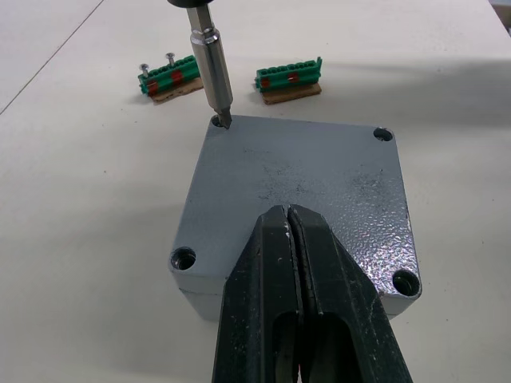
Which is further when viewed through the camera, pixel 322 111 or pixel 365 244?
pixel 322 111

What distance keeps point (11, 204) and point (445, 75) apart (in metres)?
0.305

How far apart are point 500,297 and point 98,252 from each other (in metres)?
0.183

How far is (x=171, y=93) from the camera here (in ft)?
0.739

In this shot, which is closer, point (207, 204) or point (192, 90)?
point (207, 204)

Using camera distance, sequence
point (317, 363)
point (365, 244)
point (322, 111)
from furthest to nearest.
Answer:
1. point (322, 111)
2. point (365, 244)
3. point (317, 363)

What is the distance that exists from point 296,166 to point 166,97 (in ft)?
0.474

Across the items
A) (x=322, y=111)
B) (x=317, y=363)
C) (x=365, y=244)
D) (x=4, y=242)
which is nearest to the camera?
(x=317, y=363)

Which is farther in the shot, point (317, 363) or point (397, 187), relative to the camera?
point (397, 187)

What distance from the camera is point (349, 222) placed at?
10.3 centimetres

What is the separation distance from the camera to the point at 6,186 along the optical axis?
17.7 centimetres

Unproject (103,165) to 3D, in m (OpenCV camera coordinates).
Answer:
(-0.092, -0.013, 0.187)

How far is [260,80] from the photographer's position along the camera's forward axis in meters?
0.215

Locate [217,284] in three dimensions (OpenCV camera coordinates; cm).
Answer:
(-1.1, 2.9, 9.3)

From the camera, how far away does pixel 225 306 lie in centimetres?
6.1

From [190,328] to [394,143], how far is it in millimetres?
110

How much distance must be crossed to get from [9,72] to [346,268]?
30.0 centimetres

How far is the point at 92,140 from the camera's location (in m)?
0.201

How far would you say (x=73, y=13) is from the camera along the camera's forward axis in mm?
301

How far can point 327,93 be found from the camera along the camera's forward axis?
0.748ft

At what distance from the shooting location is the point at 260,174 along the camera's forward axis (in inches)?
4.50

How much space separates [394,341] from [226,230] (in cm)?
5.8

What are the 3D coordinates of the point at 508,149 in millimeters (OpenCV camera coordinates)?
(153, -23, 186)
